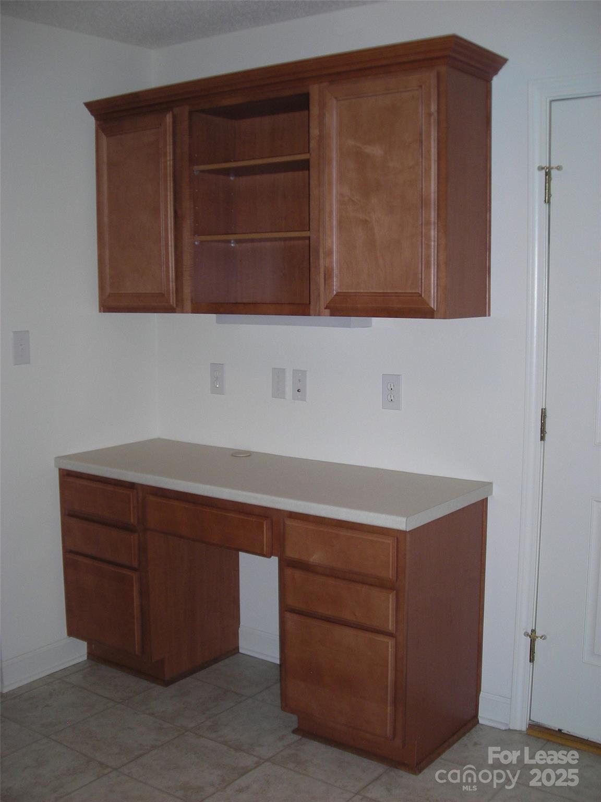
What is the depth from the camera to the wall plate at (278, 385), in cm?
338.8
